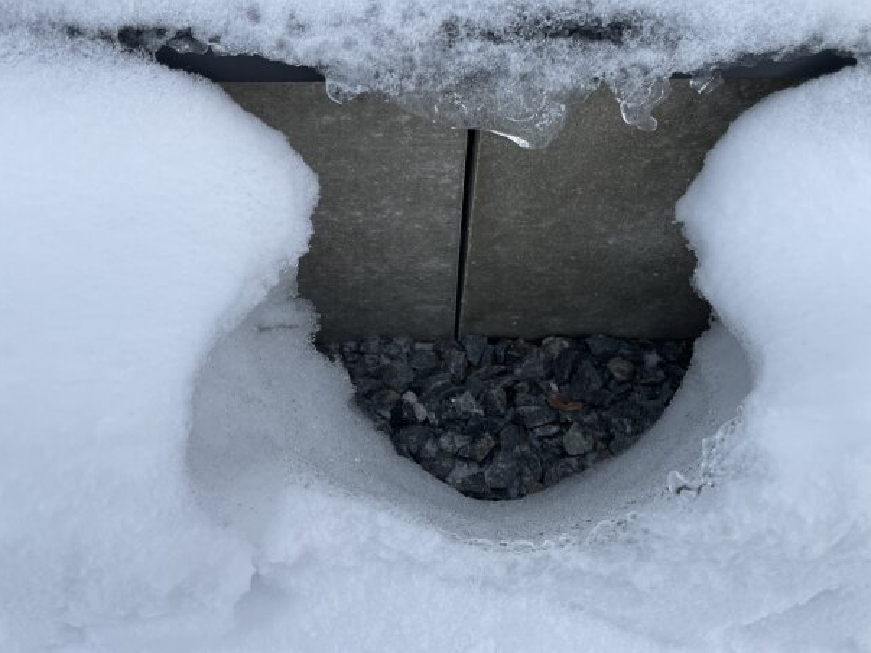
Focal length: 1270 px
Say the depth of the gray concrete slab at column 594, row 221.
Its depth is about 90.9 cm.

